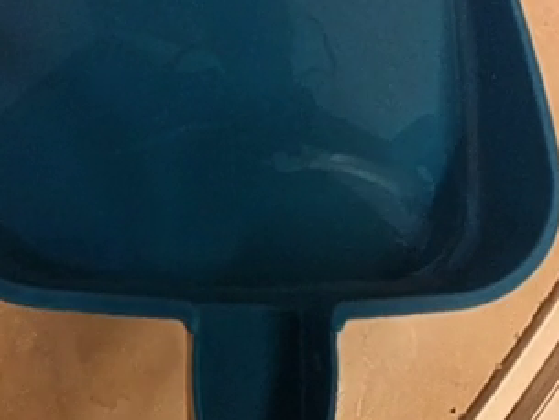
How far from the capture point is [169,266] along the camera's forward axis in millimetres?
109

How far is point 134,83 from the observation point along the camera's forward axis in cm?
11.7

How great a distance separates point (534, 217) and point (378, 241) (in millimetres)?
30

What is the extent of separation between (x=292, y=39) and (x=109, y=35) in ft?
0.121

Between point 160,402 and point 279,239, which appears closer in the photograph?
point 279,239

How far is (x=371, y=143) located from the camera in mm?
128

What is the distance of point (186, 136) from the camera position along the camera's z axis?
11.7 centimetres

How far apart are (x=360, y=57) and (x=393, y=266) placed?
44 millimetres

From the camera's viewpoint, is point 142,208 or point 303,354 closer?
point 303,354

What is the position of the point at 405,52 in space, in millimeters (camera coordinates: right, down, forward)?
(28, -34, 137)

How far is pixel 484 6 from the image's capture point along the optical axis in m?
0.136

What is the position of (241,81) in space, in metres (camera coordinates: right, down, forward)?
(-0.007, -0.025, 0.123)

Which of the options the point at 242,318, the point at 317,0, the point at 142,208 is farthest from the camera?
the point at 317,0

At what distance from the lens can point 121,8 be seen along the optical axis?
12.0cm

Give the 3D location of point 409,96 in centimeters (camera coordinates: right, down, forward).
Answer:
(2.8, -2.4, 13.4)

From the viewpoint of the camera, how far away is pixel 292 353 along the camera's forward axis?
8.9cm

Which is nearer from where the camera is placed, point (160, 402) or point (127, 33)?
point (127, 33)

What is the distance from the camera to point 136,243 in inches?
4.28

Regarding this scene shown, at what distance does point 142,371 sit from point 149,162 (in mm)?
52

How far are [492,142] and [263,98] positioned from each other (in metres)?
0.047

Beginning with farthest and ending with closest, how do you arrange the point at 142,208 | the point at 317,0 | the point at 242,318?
1. the point at 317,0
2. the point at 142,208
3. the point at 242,318

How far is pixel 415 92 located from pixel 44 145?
0.249 ft

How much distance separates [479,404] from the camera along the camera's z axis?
16.4 centimetres
